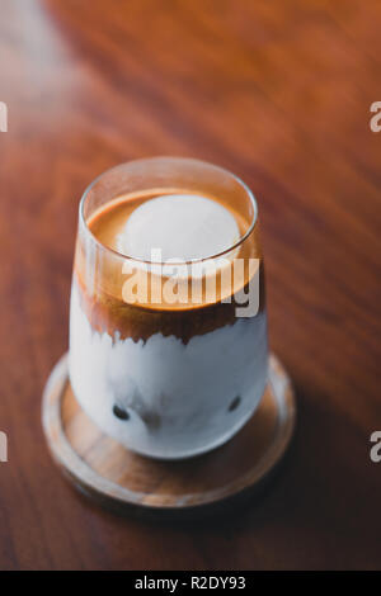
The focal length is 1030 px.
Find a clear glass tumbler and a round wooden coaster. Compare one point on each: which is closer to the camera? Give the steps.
Clear glass tumbler: at (168, 332), depth ≈ 38.2 cm
Round wooden coaster: at (167, 477), depth ≈ 43.4 cm
Comparison: 38.2 < 43.4
Answer: clear glass tumbler
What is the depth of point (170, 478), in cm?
43.4
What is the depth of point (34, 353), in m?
0.474
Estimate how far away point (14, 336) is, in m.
0.477
